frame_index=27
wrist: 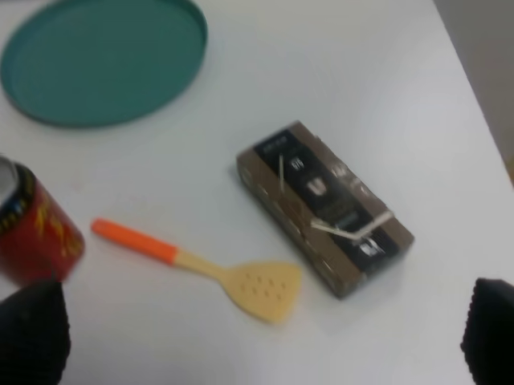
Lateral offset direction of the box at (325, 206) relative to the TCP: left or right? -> right
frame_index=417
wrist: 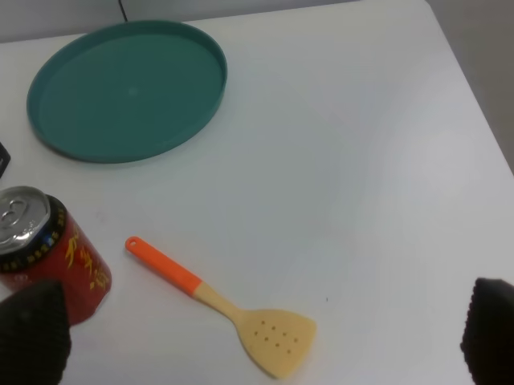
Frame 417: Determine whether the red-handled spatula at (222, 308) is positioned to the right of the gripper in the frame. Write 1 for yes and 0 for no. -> 0
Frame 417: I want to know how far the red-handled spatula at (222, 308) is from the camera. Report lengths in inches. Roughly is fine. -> 15
